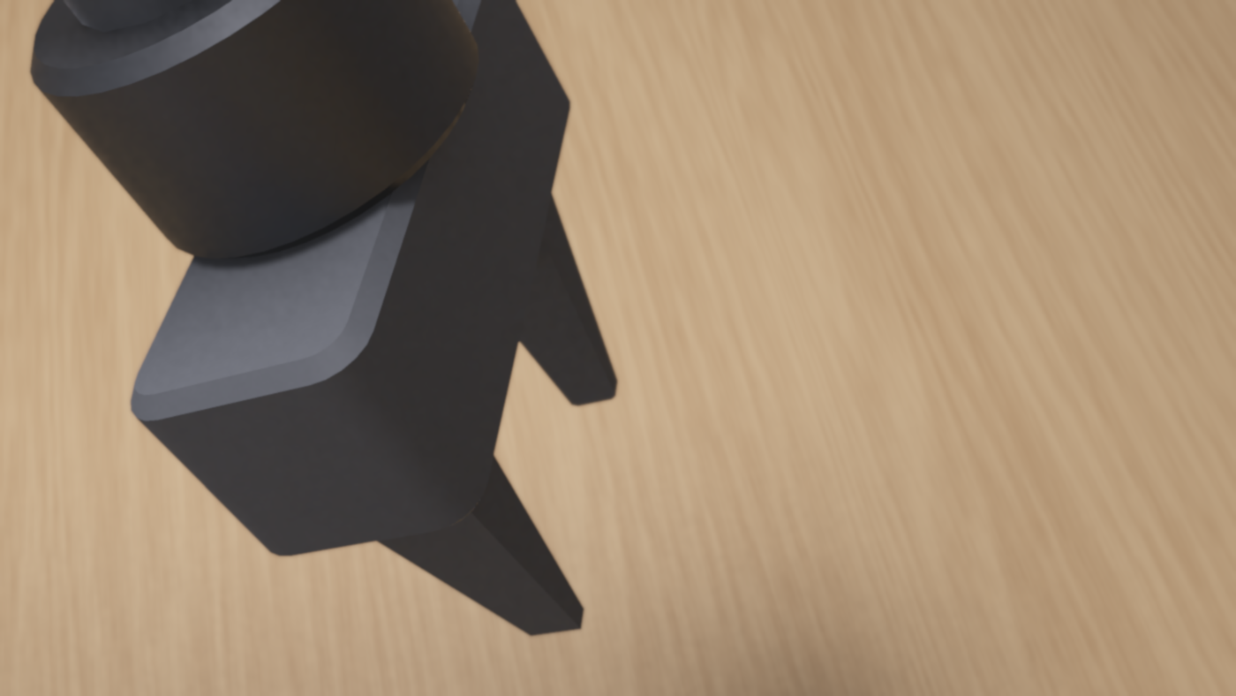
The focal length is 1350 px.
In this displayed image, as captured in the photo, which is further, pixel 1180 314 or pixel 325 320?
pixel 1180 314

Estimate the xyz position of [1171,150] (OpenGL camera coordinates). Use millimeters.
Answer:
(276, 98, -672)

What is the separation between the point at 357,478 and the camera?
21.8cm

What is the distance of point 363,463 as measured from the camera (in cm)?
21.4

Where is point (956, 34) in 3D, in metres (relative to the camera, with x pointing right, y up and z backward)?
(0.180, 0.167, -0.717)

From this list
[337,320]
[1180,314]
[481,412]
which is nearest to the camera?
[337,320]

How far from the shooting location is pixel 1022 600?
551 mm

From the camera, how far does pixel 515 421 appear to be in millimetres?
601

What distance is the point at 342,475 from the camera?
0.713 ft

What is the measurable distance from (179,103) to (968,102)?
556mm

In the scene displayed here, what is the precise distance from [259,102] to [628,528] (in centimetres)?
39.0

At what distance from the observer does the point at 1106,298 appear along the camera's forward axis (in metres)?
0.627

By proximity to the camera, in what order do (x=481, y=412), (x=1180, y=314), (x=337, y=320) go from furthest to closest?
(x=1180, y=314) > (x=481, y=412) > (x=337, y=320)

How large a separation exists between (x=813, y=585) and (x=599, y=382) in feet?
0.837

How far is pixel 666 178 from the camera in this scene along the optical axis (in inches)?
26.44

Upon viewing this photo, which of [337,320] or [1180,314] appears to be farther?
[1180,314]

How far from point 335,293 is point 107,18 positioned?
5.5 cm

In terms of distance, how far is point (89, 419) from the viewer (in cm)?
60.8

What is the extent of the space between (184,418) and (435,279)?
46 millimetres

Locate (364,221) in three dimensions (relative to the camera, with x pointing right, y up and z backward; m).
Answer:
(-0.042, 0.021, -0.222)

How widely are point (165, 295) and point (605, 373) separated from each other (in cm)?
37.8

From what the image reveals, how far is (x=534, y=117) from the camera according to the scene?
0.919 feet

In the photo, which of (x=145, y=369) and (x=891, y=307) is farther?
(x=891, y=307)
